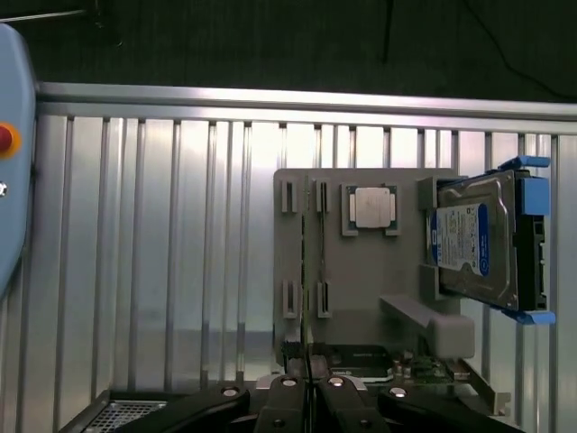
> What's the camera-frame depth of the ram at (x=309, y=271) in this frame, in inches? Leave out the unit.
15.3
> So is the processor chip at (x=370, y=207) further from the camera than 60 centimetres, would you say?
no
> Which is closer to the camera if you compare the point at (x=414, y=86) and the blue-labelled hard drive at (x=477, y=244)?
blue-labelled hard drive at (x=477, y=244)
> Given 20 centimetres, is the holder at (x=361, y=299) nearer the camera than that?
no
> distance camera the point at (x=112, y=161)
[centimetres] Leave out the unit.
39.5
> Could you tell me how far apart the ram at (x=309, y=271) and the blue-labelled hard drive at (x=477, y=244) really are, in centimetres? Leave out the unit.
16.8
